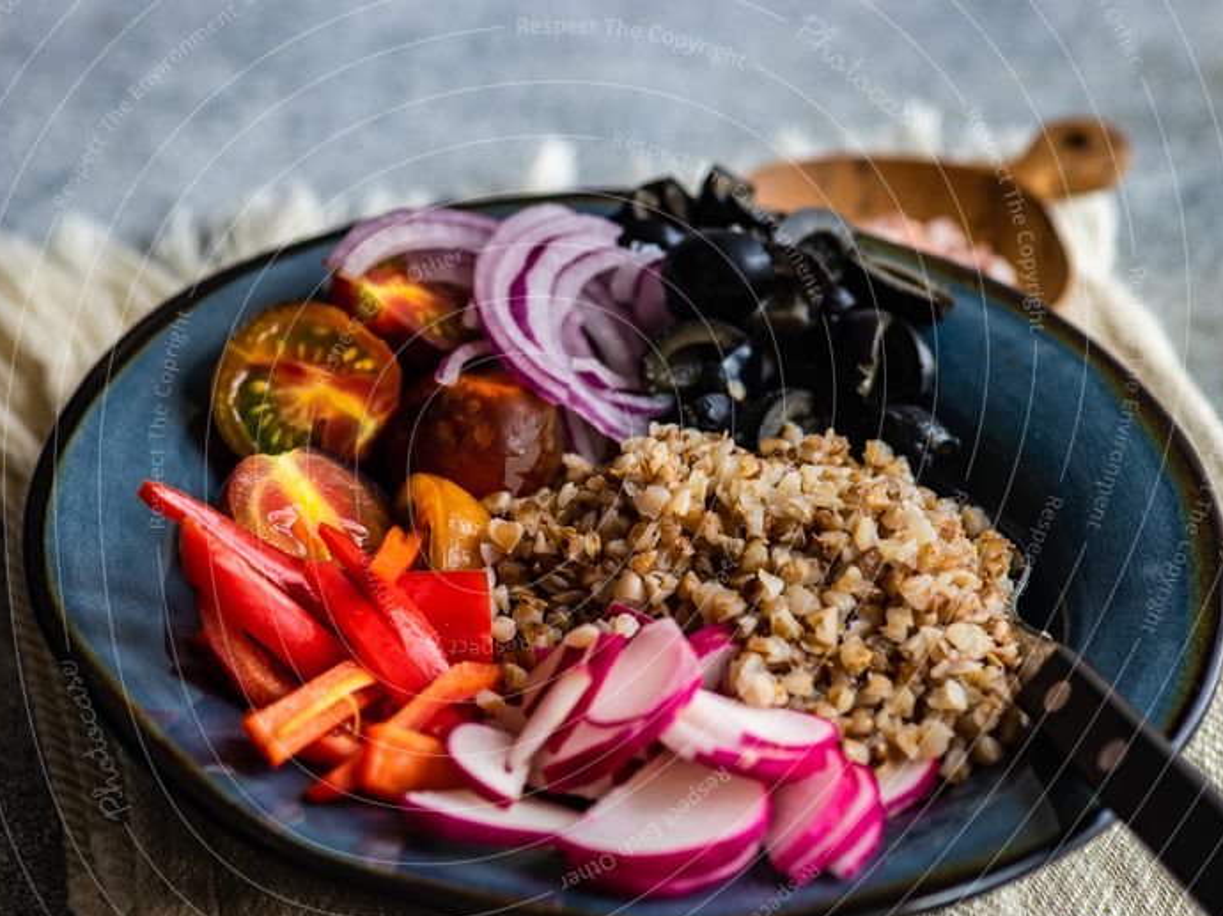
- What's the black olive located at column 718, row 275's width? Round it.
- approximately 2 cm
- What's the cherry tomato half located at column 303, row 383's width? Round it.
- approximately 4 cm
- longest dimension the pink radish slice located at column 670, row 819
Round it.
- approximately 4 cm
